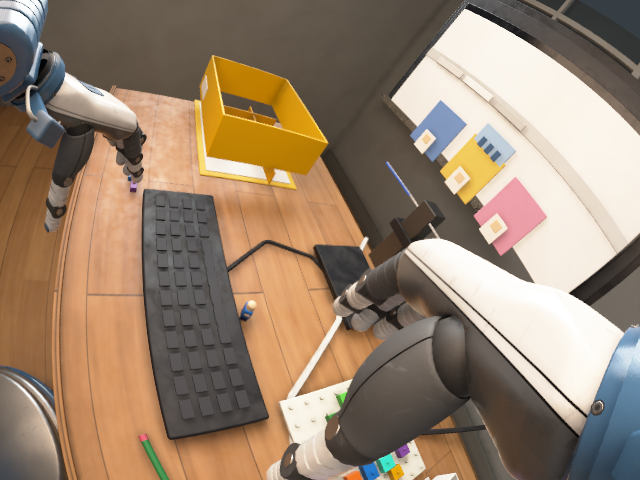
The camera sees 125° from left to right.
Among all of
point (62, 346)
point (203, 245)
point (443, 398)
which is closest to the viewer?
point (443, 398)

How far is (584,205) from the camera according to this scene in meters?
0.354

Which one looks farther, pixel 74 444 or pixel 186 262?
pixel 186 262

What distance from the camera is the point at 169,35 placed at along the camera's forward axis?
146.2cm

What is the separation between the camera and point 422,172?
6.815 ft

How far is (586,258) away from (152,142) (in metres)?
1.096

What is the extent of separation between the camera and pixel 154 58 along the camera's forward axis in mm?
1548

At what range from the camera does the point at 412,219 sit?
2.135 ft

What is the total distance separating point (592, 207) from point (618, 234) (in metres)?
0.067

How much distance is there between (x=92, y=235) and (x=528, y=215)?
870 mm

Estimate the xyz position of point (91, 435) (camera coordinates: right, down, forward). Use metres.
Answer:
(-0.360, 0.308, 0.288)

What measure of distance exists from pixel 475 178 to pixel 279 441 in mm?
642

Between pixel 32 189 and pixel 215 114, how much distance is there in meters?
1.350

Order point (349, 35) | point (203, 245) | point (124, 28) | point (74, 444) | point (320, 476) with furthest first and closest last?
point (349, 35) > point (124, 28) > point (203, 245) > point (74, 444) > point (320, 476)

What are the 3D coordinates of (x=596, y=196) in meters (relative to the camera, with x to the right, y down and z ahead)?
(0.467, -0.073, 0.335)

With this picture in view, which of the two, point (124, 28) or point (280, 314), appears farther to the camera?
point (124, 28)

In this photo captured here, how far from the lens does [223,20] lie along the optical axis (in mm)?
1532

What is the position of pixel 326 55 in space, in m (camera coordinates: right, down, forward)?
(0.052, -1.483, 2.037)

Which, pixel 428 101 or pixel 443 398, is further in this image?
pixel 428 101

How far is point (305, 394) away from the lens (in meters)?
0.536

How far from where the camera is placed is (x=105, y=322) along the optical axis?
1.375 feet

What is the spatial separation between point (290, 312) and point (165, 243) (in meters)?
0.324

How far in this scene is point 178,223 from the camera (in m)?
0.621
